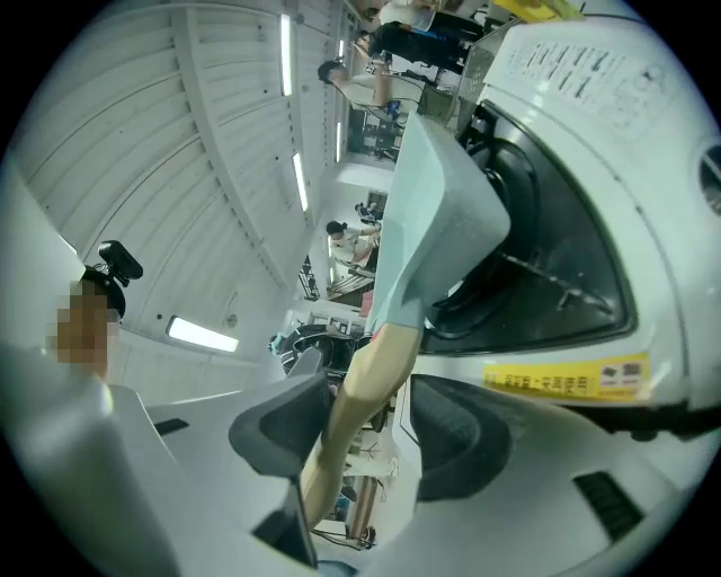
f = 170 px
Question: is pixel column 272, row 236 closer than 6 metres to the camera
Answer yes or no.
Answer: Yes.

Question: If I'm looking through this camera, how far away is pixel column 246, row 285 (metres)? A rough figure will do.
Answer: About 2.9 metres.

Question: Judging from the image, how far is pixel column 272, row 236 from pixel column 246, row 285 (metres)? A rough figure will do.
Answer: About 1.3 metres.

